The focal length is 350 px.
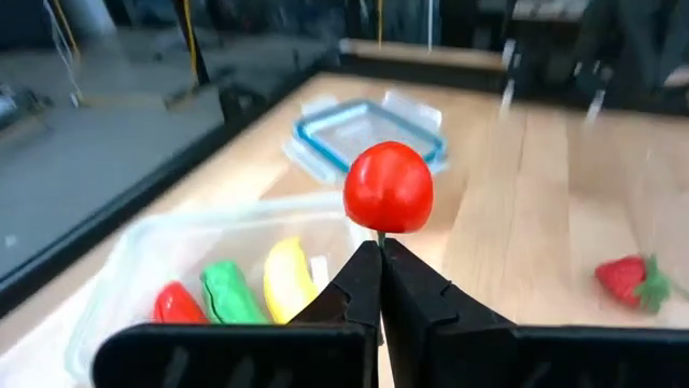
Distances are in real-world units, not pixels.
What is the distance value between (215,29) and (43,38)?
61.46 inches

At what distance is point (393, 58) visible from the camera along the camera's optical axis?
0.601m

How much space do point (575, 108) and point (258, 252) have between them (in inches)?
17.58

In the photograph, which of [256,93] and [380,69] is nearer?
[256,93]

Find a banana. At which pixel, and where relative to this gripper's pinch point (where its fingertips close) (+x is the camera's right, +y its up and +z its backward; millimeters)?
[286,274], offset (-51, -32, -124)

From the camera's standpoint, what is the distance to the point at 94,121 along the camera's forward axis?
2.423 metres

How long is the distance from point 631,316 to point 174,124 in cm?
251.7

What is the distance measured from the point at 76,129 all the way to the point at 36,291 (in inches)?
104.36

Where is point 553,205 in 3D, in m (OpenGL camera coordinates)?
(0.192, -0.007, -0.322)

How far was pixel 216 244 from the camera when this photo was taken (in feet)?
0.922

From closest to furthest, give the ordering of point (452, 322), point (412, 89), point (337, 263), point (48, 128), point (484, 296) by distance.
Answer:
1. point (452, 322)
2. point (484, 296)
3. point (337, 263)
4. point (412, 89)
5. point (48, 128)

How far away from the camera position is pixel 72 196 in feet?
5.745

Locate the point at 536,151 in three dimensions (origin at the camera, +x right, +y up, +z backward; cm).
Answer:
(21.3, 5.2, -39.2)

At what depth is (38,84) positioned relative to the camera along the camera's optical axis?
9.926ft

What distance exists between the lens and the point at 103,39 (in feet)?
12.945

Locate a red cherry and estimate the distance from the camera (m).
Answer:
(389, 185), 0.095 m

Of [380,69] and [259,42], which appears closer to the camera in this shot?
[380,69]

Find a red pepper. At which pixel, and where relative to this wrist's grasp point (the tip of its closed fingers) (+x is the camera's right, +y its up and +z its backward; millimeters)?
[176, 304], offset (-124, -51, -119)

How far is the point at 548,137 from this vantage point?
1.353ft

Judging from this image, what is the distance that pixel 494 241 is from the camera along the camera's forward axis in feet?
0.960
